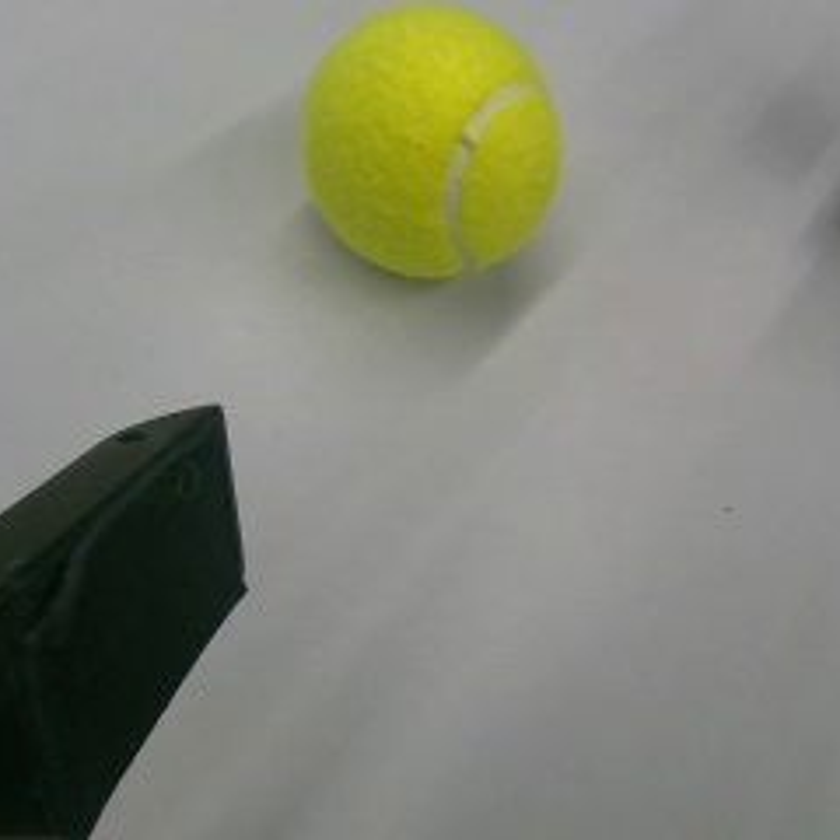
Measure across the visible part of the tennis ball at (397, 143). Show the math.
Real size ≈ 6.1 cm
Opposite edges: (302, 143), (558, 143)
Apparent size = 558 - 302 = 256 px
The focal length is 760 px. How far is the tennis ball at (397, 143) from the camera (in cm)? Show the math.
Depth = focal length · real size / apparent size = 760 · 6.1 / 256 = 18.1 cm
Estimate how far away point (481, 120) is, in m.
0.169
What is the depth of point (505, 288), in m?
0.228
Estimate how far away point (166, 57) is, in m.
0.230
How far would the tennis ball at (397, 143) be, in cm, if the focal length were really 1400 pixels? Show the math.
Depth = focal length · real size / apparent size = 1400 · 6.1 / 256 = 33.4 cm
